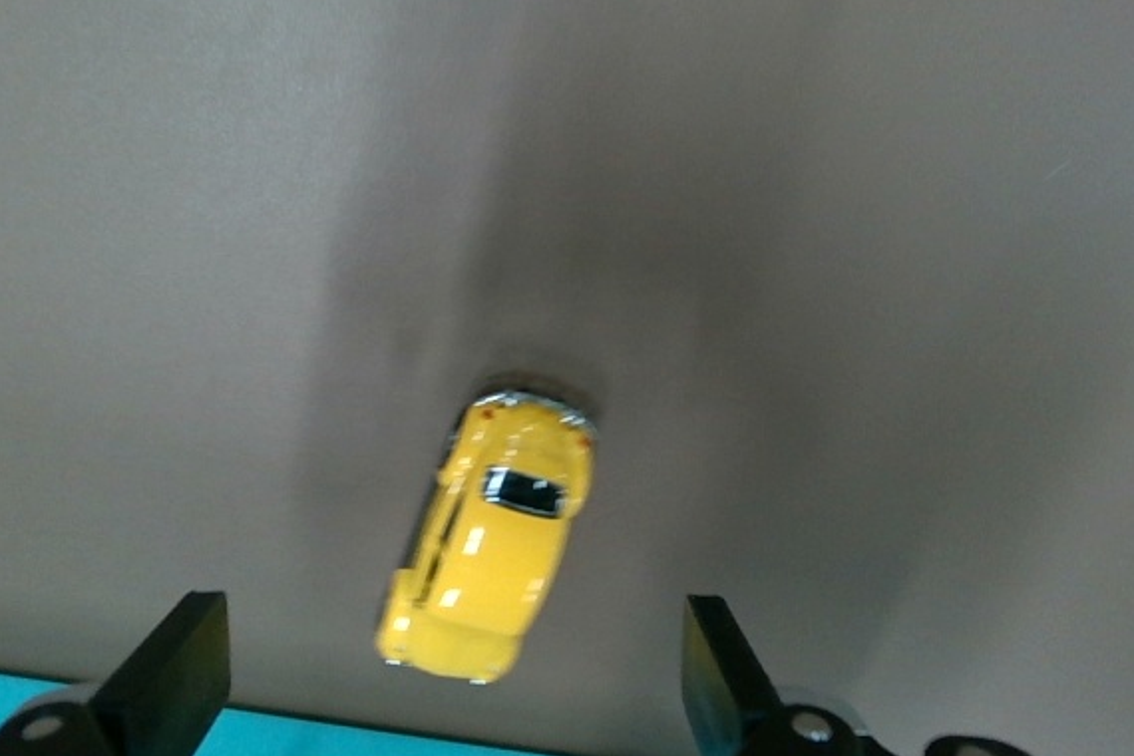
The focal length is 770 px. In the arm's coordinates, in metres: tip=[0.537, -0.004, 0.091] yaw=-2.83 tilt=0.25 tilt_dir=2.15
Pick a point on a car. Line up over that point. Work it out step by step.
Car: at (492, 540)
Spot straight below the gripper: (456, 436)
Gap right in the image ≈ 0.009 m
Gap up in the image ≈ -0.024 m
Image right, in the arm's axes = (cos(yaw), sin(yaw)) = (cos(-2.83), sin(-2.83)) = (-0.952, -0.307)
Image up, in the arm's axes = (-sin(yaw), cos(yaw)) = (0.307, -0.952)
Move = gap right * image right + gap up * image up = 0.009 * (-0.952, -0.307) + (-0.024) * (0.307, -0.952) = (-0.016, 0.020) m
New position = tip + move = (0.537, -0.004) + (-0.016, 0.020) = (0.521, 0.016) m
Length of the move = sqrt((-0.016)^2 + 0.020^2) = 0.026 m
Lined up before moving (within 0.02 m)? 0.026 >= 0.02, so no
